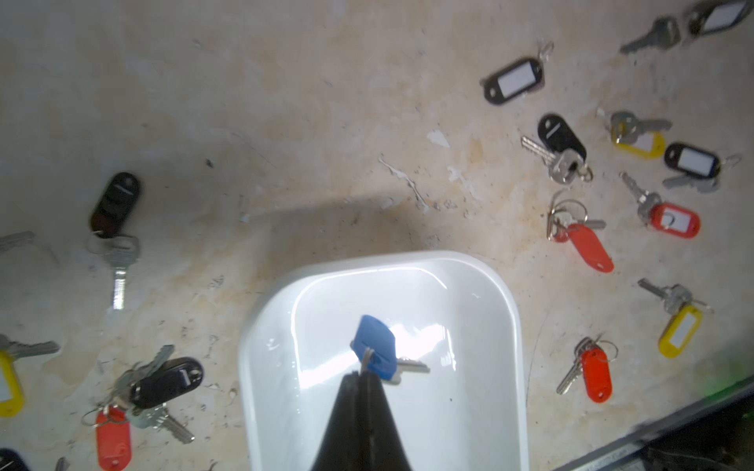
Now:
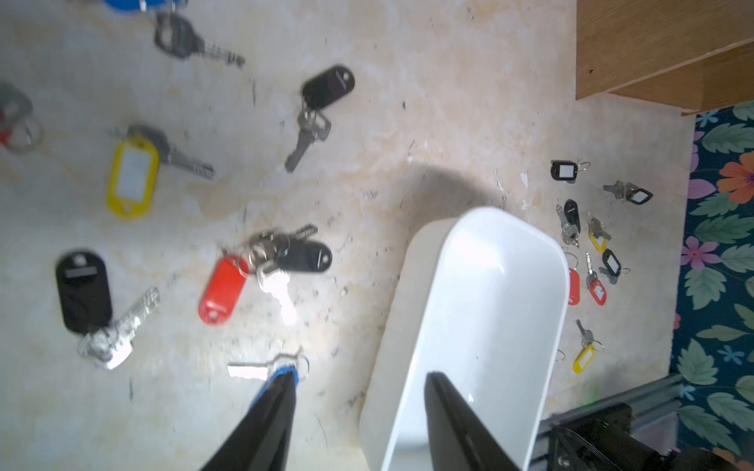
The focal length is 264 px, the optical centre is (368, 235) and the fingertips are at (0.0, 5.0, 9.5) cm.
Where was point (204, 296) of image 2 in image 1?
[99, 450]
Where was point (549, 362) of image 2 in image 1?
[517, 408]
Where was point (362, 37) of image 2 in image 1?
[127, 127]
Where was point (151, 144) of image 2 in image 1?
out of view
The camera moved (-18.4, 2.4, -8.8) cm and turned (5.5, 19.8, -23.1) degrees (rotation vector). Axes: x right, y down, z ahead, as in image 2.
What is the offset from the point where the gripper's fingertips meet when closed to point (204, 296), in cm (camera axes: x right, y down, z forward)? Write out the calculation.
Match in image 1: (99, 450)
Lens distortion: small
With the camera's turn undone = (99, 450) rotated by (-5.5, -19.8, 23.1) degrees = (-452, 429)
Shift in x = -452 - 204 = -656 px
Pixels from centre = -452 - 368 = -820 px
Depth = (focal length * move right - pixels from centre * move ahead) / shift = (264 * (-18.4) - (-820) * (-8.8)) / (-656) = (-4857.6 - 7216) / (-656) = -12073.6 / (-656) = 18.4 cm
Right of the camera ≈ -11.4 cm
Down from the camera ≈ 4.0 cm
From the fingertips = (right, down, depth) - fingertips = (-11.4, 4.0, 18.4) - (0.0, 5.0, 9.5) = (-11.4, -1.0, 8.9) cm
Between the fingers? no
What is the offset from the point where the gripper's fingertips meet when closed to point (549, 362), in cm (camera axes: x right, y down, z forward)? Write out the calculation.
Match in image 1: (517, 408)
Lens distortion: small
With the camera's turn undone = (517, 408) rotated by (-5.5, -19.8, 23.1) degrees = (341, 458)
Shift in x = 341 - 549 = -208 px
Pixels from centre = 341 - 368 = -27 px
Depth = (focal length * move right - pixels from centre * move ahead) / shift = (264 * (-18.4) - (-27) * (-8.8)) / (-208) = (-4857.6 - 237.6) / (-208) = -5095.2 / (-208) = 24.5 cm
Right of the camera ≈ 16.9 cm
Down from the camera ≈ 11.1 cm
From the fingertips = (right, down, depth) - fingertips = (16.9, 11.1, 24.5) - (0.0, 5.0, 9.5) = (16.9, 6.1, 15.0) cm
Between the fingers? no
